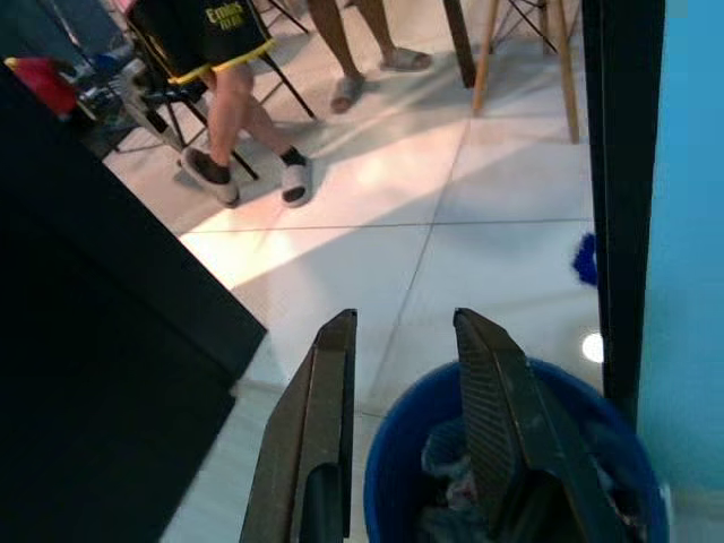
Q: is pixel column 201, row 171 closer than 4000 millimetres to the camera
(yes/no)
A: yes
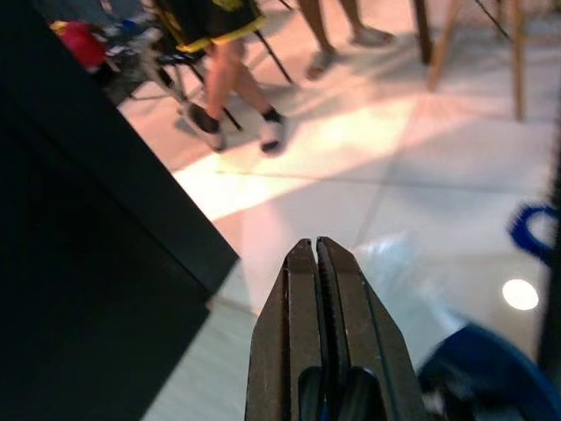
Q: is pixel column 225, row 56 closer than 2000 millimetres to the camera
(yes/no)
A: yes
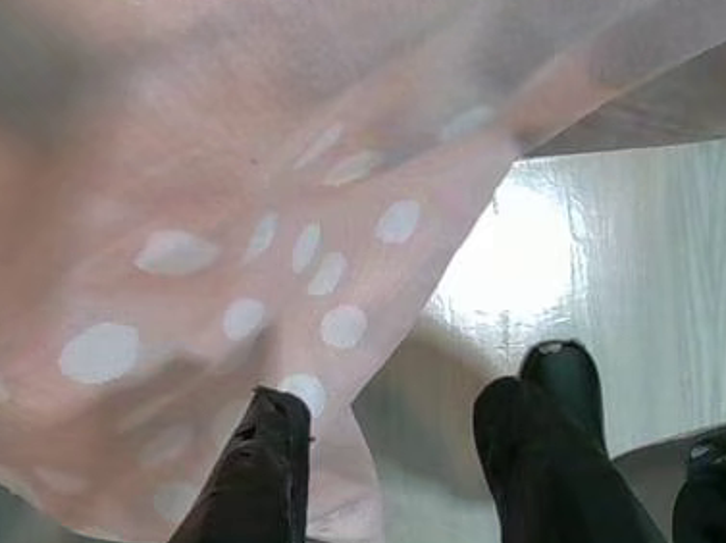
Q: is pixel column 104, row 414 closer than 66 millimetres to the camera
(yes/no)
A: no
